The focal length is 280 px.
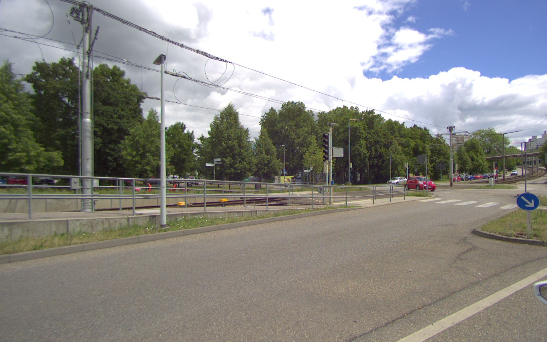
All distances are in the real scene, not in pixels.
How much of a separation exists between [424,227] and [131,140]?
77.4 feet

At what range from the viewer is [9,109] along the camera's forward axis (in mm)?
18424

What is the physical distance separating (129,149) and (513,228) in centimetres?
2484

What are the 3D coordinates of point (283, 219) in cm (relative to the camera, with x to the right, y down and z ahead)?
(24, 138, 875)

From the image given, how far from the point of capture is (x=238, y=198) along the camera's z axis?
18.7 meters

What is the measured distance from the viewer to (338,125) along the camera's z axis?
54.2 m

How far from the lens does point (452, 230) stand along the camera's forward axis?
7522 mm

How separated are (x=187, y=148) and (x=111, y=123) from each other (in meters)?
11.6

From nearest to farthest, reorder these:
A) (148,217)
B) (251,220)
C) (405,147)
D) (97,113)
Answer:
1. (148,217)
2. (251,220)
3. (97,113)
4. (405,147)

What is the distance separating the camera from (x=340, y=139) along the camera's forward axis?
178ft

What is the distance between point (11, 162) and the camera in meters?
19.2

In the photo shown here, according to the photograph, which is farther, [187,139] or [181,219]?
[187,139]

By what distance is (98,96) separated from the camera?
26816 mm

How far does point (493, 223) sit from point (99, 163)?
3032 cm

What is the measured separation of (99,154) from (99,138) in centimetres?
168

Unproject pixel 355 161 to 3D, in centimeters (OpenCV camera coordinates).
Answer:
(1676, -228, 5844)

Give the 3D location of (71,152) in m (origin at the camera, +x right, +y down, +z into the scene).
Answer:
(-18.34, -1.81, 25.24)

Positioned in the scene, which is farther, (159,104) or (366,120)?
(366,120)

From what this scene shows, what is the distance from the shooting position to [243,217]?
326 inches

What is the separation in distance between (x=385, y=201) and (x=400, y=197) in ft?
8.38

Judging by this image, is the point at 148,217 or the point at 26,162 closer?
the point at 148,217

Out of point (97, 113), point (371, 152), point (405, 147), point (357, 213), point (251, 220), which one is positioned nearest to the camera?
point (251, 220)

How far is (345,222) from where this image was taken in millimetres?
8573
